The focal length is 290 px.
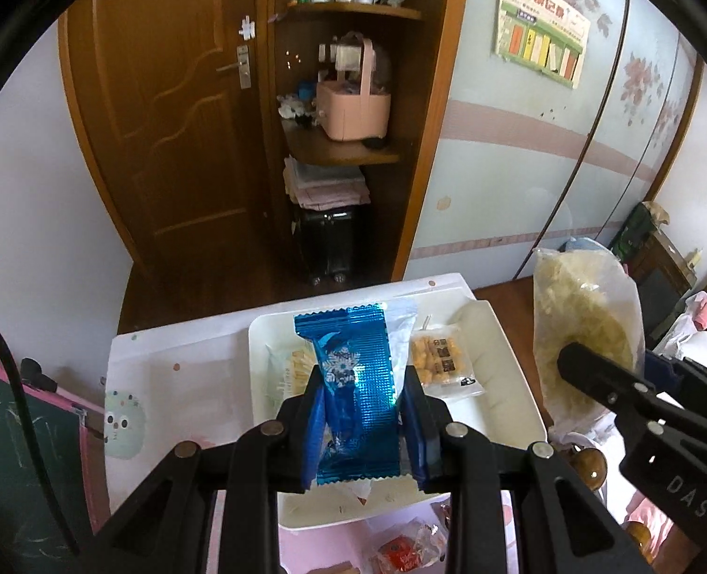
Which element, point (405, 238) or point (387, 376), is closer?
point (387, 376)

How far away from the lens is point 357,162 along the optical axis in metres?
0.728

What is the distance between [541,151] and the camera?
772 mm

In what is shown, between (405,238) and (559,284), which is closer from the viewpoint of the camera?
(559,284)

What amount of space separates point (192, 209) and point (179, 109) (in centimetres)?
51.9

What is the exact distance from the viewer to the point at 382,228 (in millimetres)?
1005

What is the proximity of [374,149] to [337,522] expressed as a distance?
82.7 cm

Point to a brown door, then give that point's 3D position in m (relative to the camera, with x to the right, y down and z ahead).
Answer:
(172, 124), at (-0.752, -0.690, 0.894)

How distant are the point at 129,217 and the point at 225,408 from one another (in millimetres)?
1343

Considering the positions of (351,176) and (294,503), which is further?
(351,176)

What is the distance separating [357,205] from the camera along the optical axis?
1.058 meters

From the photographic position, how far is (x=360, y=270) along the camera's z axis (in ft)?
4.303

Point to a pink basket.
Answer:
(354, 107)

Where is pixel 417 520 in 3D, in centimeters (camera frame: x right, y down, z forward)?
(7.7, 28.2, 26.1)

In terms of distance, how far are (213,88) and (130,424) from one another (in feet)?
3.801

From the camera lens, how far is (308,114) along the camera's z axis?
866mm

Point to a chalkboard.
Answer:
(17, 444)

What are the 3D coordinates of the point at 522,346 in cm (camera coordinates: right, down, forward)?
(80.5, 27.5, 119.4)

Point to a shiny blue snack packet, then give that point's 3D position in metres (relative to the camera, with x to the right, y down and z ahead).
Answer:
(354,397), at (0.000, 0.040, 0.100)

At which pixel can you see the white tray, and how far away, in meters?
[502, 354], 0.336 meters

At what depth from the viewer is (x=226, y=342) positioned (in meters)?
0.405

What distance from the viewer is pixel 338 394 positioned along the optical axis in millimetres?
101
